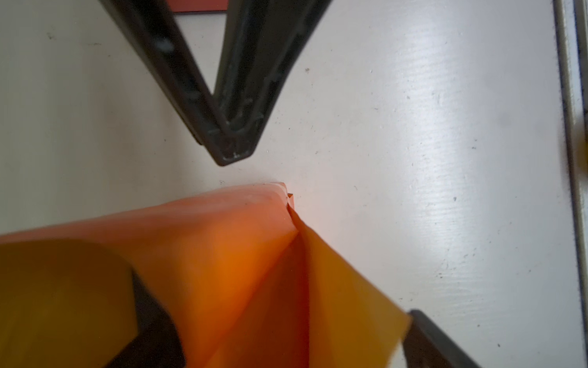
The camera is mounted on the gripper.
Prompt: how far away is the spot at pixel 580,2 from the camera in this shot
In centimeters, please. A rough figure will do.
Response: 23 cm.

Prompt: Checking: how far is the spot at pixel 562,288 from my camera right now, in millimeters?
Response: 245 mm.

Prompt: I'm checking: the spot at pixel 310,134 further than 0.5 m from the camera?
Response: No.

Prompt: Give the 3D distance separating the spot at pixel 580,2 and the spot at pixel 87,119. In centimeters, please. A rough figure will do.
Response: 47 cm.

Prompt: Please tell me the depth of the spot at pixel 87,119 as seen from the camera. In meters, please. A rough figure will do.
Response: 0.27 m.

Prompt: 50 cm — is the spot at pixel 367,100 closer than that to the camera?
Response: Yes.

